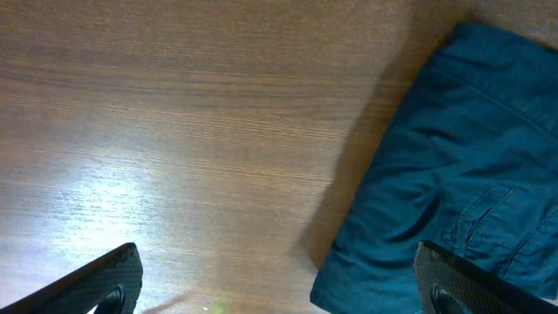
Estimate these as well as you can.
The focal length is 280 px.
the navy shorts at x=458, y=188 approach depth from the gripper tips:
13.9 centimetres
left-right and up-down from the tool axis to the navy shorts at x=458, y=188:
right 15.7 centimetres, then down 6.1 centimetres
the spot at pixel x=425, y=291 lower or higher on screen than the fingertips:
lower
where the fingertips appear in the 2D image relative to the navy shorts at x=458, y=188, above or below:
below
